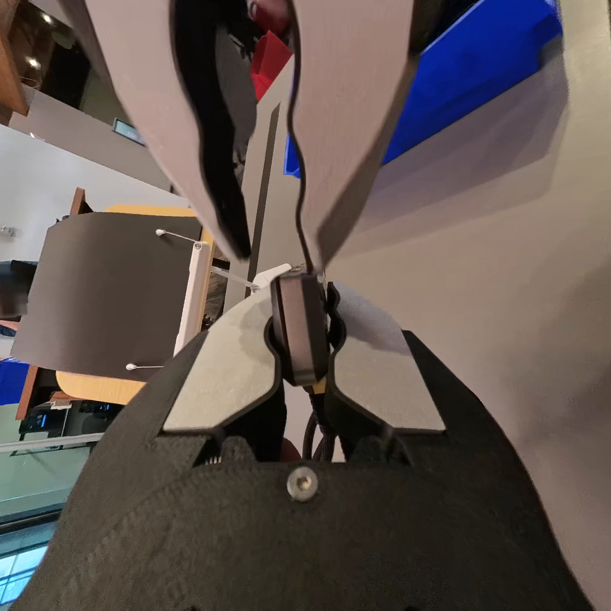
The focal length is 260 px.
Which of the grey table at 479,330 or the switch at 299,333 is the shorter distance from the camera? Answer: The switch.
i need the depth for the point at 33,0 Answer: 459.6 centimeters.
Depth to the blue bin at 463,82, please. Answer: 25.0 centimeters.
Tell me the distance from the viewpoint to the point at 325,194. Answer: 6.6 centimeters.
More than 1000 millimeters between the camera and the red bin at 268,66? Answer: Yes.
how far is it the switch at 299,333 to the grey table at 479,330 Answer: 23.0 centimeters.
